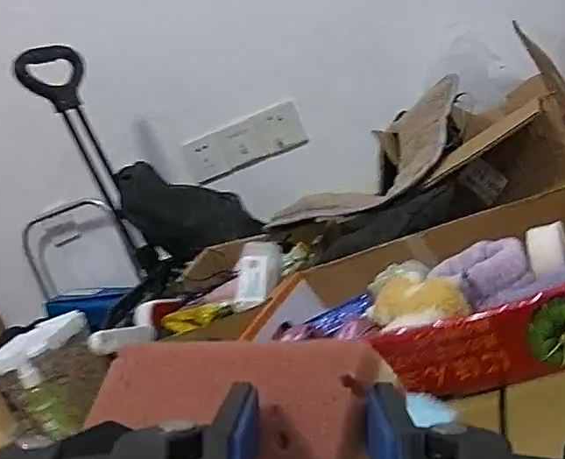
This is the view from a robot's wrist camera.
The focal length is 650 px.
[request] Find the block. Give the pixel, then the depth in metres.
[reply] (283,404), 0.15 m
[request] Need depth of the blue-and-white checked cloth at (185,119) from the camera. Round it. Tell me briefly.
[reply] I can't see the blue-and-white checked cloth here.
